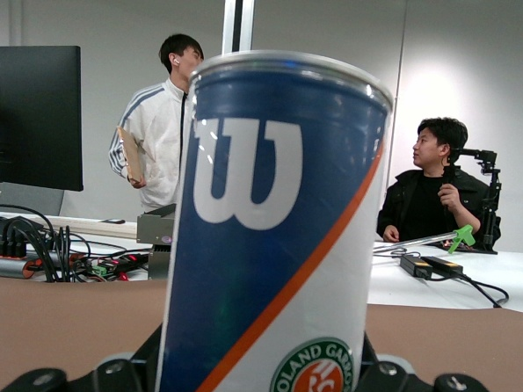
Along the gripper frame's vertical axis, how far is the can near [273, 247] from where the gripper points, in cm?
Answer:
Around 5.9 cm up, I think.
What left-right shift would put the TCP in line with the can near [273, 247], in cm?
Answer:
Close to 0.8 cm to the right.
